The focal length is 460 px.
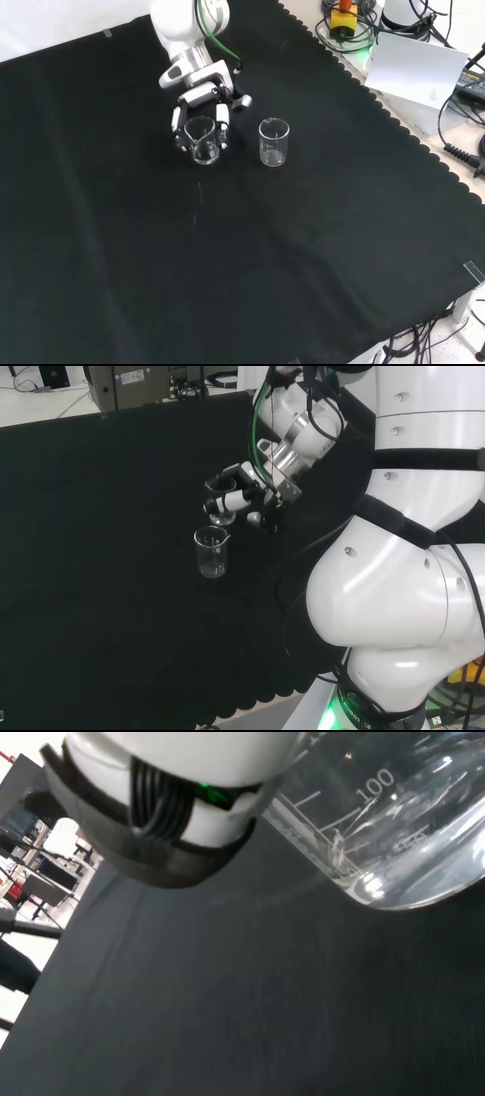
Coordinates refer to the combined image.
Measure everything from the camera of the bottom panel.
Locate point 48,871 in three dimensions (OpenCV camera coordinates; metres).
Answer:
(-2.494, -0.546, 5.950)

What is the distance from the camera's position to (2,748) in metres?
4.657

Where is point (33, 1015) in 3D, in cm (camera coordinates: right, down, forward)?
(-23.2, 11.1, 51.4)

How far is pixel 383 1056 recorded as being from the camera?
133mm

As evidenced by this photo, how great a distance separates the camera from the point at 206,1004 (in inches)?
9.04

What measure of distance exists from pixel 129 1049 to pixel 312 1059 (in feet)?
0.484

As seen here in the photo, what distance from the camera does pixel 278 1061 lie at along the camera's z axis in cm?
16.6

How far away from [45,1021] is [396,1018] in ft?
1.325

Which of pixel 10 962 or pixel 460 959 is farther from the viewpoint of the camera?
pixel 10 962

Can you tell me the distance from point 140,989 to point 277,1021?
156 mm

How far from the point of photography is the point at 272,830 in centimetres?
28.6

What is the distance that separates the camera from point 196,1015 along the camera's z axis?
0.231 meters

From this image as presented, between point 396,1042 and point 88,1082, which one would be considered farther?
point 88,1082

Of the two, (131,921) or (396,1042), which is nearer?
(396,1042)

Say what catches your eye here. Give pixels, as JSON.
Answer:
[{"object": "gripped beaker", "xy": [387, 830]}]

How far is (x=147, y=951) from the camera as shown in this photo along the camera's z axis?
13.48 inches

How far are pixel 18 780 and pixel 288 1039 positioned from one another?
6620 millimetres

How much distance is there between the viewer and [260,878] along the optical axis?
10.24 inches
